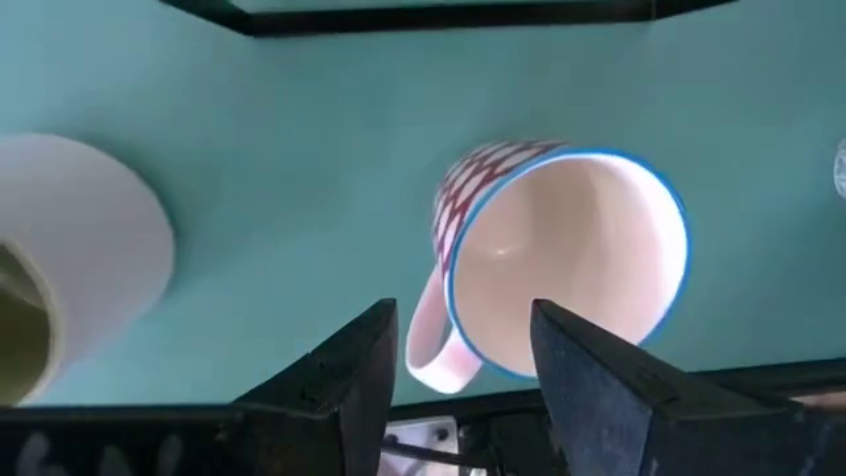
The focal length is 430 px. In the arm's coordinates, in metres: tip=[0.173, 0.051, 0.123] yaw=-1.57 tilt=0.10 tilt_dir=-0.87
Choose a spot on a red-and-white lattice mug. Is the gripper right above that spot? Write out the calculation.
Red-and-white lattice mug: at (562, 258)
Going straight down, the gripper lands at: (454, 282)
Gap right in the image ≈ 0.061 m
Gap up in the image ≈ -0.016 m (as if seen from straight overhead; perspective puts the point's pixel above the landing spot)
Image right, in the arm's axes = (cos(yaw), sin(yaw)) = (cos(-1.57), sin(-1.57)) = (0.001, -1.000)
Image up, in the arm's axes = (-sin(yaw), cos(yaw)) = (1.000, 0.001)
Move = gap right · image right + gap up · image up = 0.061 · (0.001, -1.000) + (-0.016) · (1.000, 0.001) = (-0.016, -0.061) m
Goal = tip + move = (0.173, 0.051) + (-0.016, -0.061) = (0.157, -0.010) m
Length of the move = √((-0.016)² + (-0.061)²) = 0.063 m
Lined up (within 0.02 m)? 0.063 ≥ 0.02, so no
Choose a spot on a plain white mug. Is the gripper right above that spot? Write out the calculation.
Plain white mug: at (73, 266)
Going straight down, the gripper lands at: (454, 282)
Gap right in the image ≈ -0.132 m
Gap up in the image ≈ -0.002 m
Image right, in the arm's axes = (cos(yaw), sin(yaw)) = (cos(-1.57), sin(-1.57)) = (0.001, -1.000)
Image up, in the arm's axes = (-sin(yaw), cos(yaw)) = (1.000, 0.001)
Move = gap right · image right + gap up · image up = -0.132 · (0.001, -1.000) + (-0.002) · (1.000, 0.001) = (-0.002, 0.132) m
Goal = tip + move = (0.173, 0.051) + (-0.002, 0.132) = (0.171, 0.183) m
Length of the move = √((-0.002)² + 0.132²) = 0.132 m
Lined up (within 0.02 m)? 0.132 ≥ 0.02, so no
